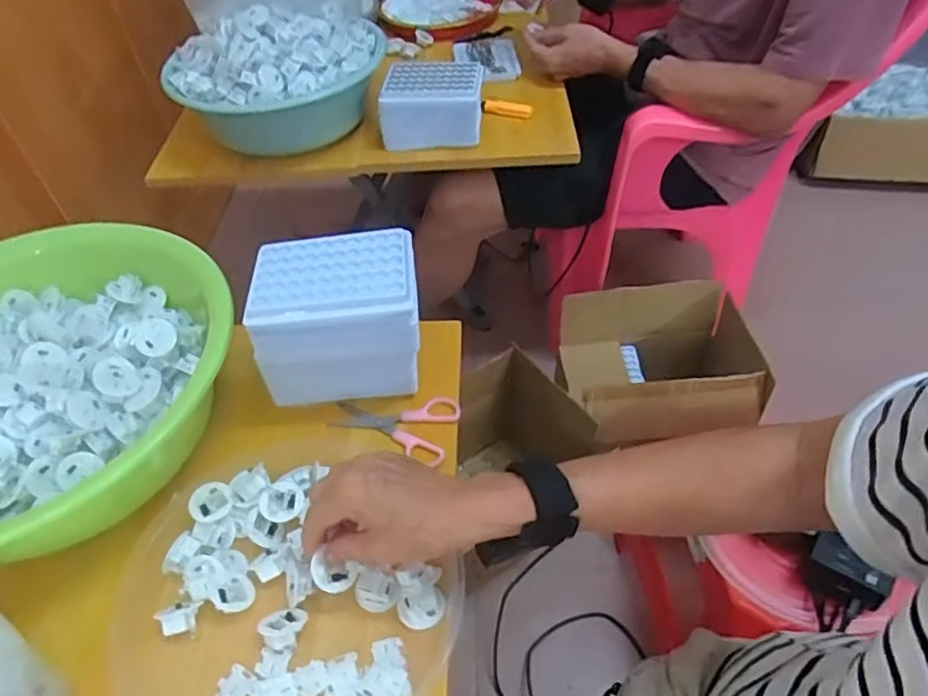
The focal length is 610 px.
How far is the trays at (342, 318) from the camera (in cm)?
52.5
